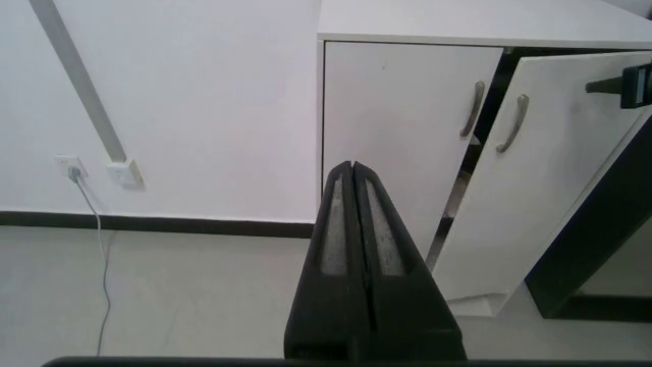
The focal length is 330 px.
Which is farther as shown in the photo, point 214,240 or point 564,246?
point 214,240

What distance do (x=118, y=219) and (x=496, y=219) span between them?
3.328 ft

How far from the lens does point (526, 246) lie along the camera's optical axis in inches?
26.05

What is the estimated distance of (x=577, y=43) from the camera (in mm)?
400

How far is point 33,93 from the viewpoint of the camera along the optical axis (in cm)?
73.8

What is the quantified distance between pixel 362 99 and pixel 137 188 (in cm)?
74.8

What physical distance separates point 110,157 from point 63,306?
420 mm

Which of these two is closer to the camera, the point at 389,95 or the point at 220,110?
the point at 389,95

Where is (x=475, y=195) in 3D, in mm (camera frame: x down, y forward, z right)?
(11, 574, 259)

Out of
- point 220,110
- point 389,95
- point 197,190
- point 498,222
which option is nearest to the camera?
point 389,95

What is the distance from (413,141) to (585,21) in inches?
11.04

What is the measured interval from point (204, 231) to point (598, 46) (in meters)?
0.985

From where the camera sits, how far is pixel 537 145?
0.501 meters

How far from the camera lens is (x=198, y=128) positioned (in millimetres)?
787

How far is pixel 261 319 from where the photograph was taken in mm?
859

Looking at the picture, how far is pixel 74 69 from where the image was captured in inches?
26.92

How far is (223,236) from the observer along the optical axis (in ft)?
3.385

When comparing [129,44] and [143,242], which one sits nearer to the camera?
[129,44]

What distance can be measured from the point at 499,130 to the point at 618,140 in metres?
0.181

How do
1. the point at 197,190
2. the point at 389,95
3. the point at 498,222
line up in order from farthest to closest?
the point at 197,190 > the point at 498,222 > the point at 389,95

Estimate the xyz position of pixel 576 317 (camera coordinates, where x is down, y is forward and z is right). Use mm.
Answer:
(341, 880, 667)

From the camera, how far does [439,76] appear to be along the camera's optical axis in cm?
43.0

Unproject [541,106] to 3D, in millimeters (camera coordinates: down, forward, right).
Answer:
(-113, 459, 299)
